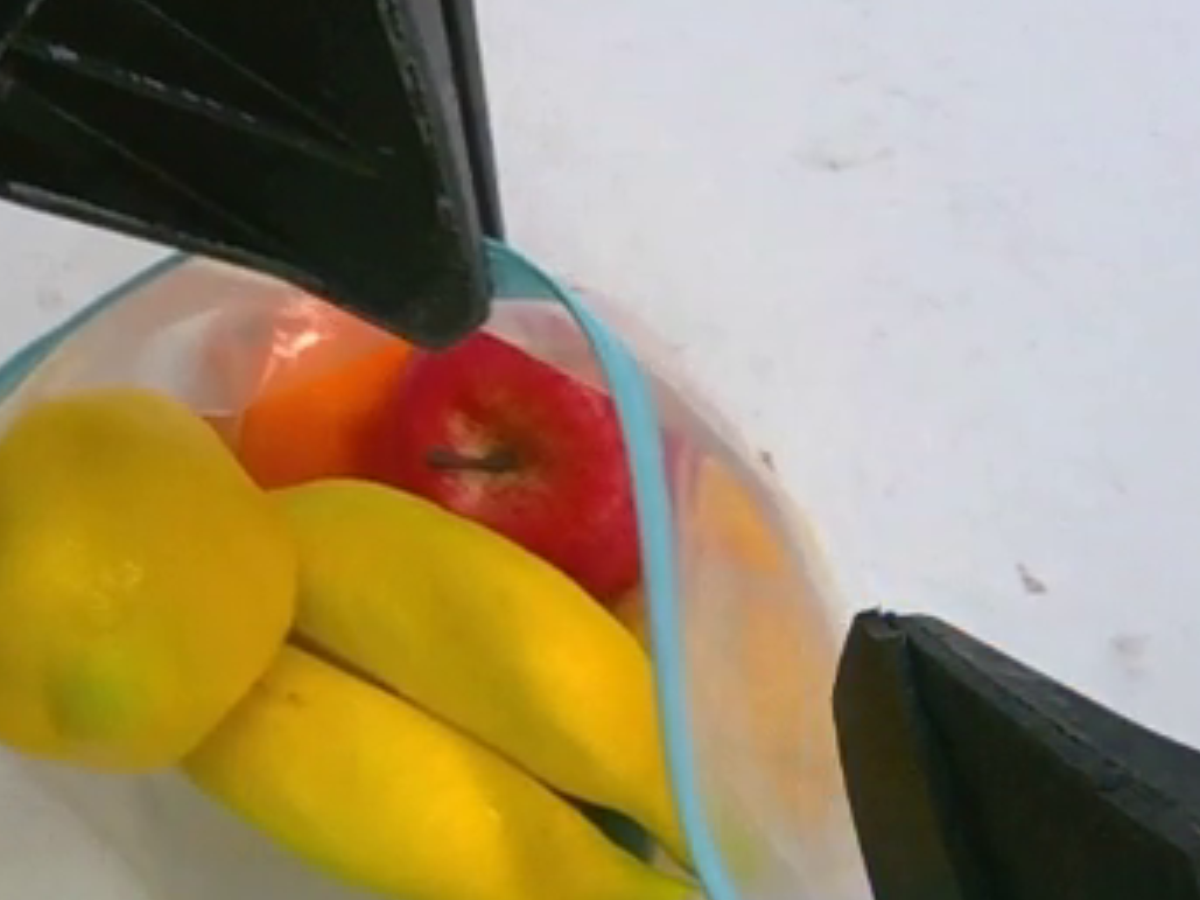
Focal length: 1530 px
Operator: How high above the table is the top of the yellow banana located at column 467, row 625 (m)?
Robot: 0.163 metres
